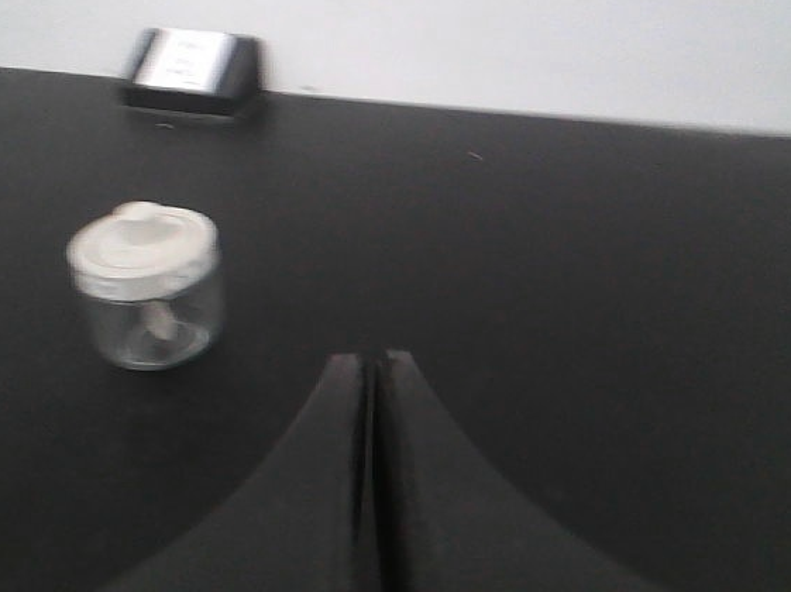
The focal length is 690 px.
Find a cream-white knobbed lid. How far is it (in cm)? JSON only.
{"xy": [145, 253], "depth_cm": 40.4}
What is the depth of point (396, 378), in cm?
10.6
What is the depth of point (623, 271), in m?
0.521
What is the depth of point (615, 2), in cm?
71.2
